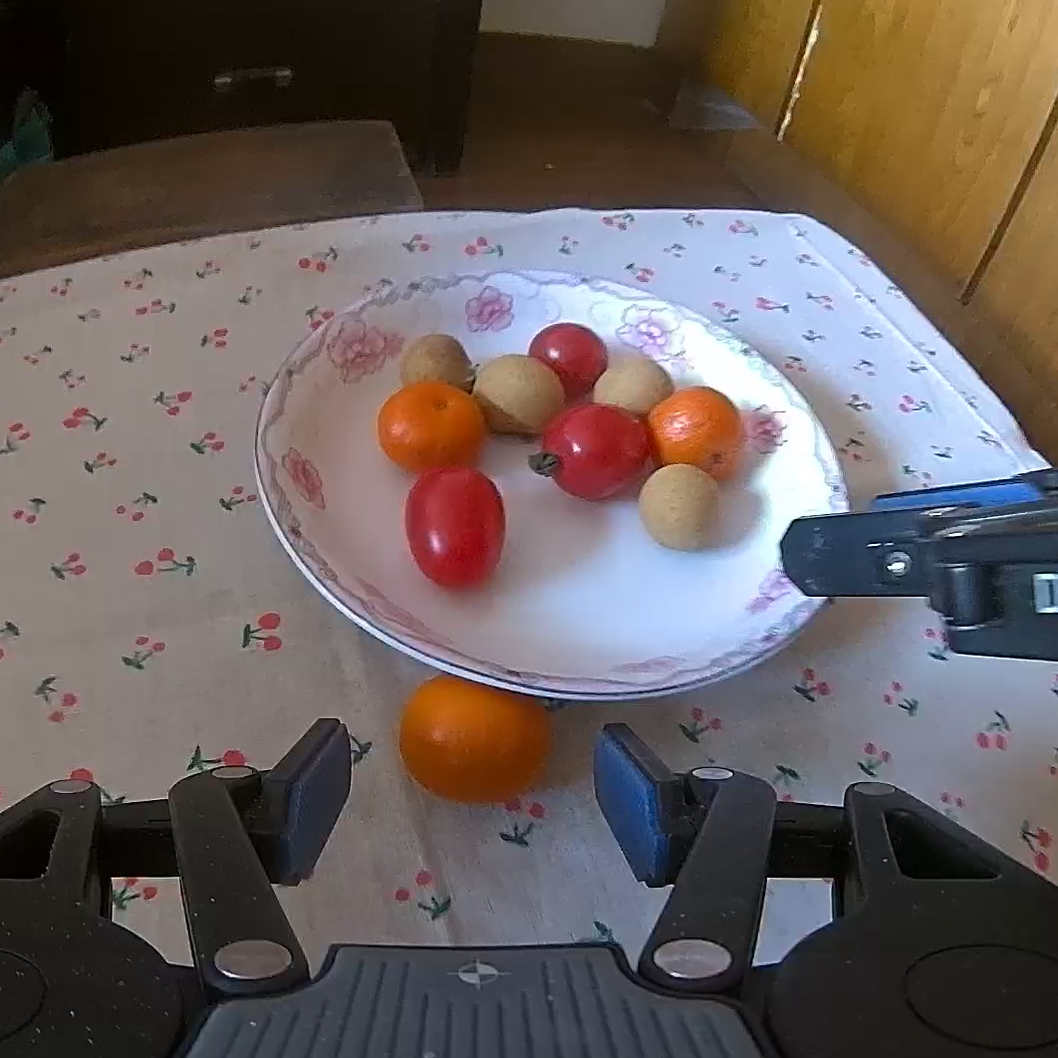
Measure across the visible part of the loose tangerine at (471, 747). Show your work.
Actual span ≈ 2.6 cm
Edge pixels: (457, 802), (487, 687)
Apparent span = sqrt((487 - 457)^2 + (802 - 687)^2) = 119 px
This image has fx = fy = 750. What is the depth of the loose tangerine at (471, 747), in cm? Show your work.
Depth = focal length * actual span / apparent span = 750 * 2.6 / 119 = 16.4 cm
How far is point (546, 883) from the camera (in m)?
0.170
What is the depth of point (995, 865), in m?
0.064
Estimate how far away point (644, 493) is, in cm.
21.9
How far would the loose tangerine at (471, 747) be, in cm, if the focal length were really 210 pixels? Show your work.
Depth = focal length * actual span / apparent span = 210 * 2.6 / 119 = 4.6 cm
